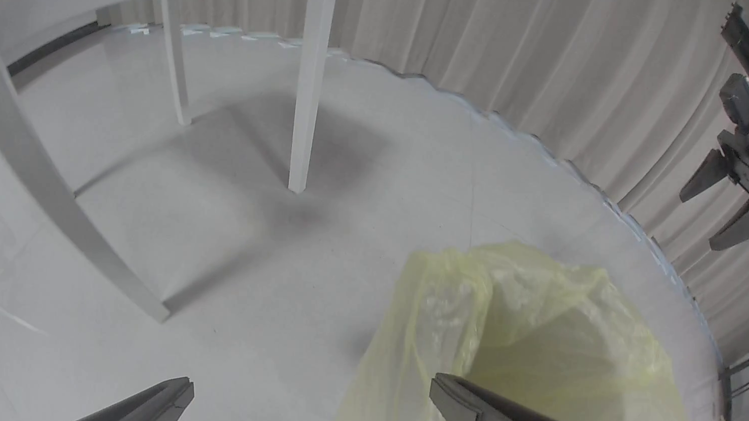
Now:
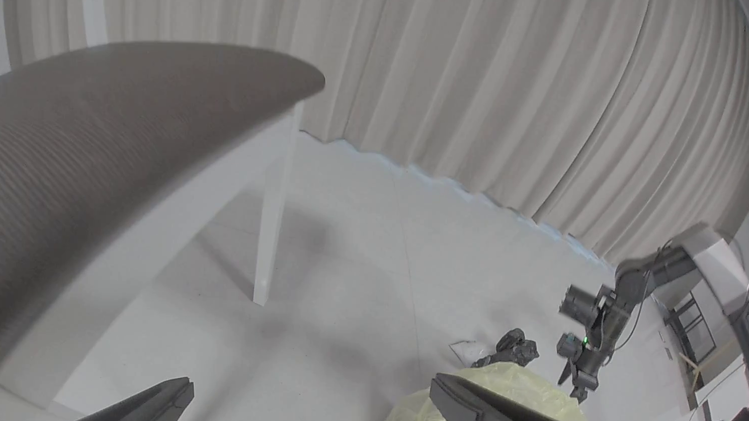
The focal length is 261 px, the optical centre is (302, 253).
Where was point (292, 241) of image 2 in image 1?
[345, 146]
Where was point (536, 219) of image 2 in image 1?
[622, 207]
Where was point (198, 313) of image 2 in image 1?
[228, 190]
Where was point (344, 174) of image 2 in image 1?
[417, 104]
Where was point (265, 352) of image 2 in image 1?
[288, 238]
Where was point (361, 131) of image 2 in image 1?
[441, 69]
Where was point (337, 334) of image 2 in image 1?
[374, 241]
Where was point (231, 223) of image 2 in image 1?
[284, 121]
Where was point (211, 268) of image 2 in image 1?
[253, 155]
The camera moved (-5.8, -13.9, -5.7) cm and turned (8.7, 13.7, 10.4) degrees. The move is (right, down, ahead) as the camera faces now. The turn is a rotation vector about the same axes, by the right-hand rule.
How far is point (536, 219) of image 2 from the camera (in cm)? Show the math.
In image 1: (622, 207)
Lens distortion: too large to triangulate
Depth ≈ 116.8 cm
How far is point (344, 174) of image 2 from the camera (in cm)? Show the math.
In image 1: (417, 104)
Lens distortion: too large to triangulate
Depth ≈ 103.7 cm
